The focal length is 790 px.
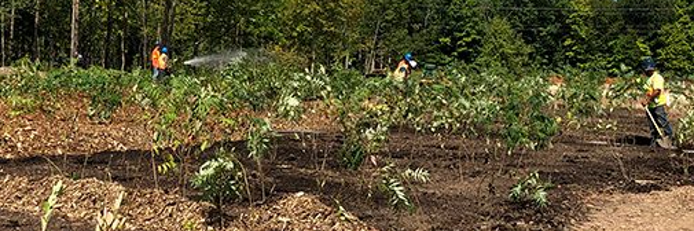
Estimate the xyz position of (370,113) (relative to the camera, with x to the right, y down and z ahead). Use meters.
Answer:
(0.24, -0.02, 8.13)

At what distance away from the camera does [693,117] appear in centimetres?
1034

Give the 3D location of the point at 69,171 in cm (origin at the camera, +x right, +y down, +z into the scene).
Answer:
(-282, 57, 833)

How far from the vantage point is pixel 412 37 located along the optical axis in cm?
5928

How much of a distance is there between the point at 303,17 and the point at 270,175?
29.4m

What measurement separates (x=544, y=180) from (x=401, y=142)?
11.0 feet

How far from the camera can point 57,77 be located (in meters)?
12.6

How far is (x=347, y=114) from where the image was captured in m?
8.22

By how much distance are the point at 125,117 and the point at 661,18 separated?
5962cm

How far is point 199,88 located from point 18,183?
1.94m

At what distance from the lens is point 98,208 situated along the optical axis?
6396mm

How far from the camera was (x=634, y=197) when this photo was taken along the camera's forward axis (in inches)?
312

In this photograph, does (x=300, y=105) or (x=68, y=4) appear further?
(x=68, y=4)

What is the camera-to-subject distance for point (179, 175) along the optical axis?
7.56 metres

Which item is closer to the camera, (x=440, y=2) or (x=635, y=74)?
(x=635, y=74)

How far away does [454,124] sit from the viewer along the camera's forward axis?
32.6ft

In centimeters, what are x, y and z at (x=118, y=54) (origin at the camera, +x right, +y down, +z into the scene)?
(-1475, -396, 5293)

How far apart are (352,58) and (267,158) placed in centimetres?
4628

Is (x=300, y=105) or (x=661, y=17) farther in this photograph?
(x=661, y=17)

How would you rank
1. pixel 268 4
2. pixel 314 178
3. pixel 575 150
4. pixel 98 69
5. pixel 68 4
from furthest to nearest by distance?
pixel 268 4 > pixel 68 4 > pixel 98 69 > pixel 575 150 > pixel 314 178

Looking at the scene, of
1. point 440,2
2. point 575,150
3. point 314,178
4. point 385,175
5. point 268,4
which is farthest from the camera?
point 440,2

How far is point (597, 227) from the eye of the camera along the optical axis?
6.57m

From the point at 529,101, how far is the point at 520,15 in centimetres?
6323
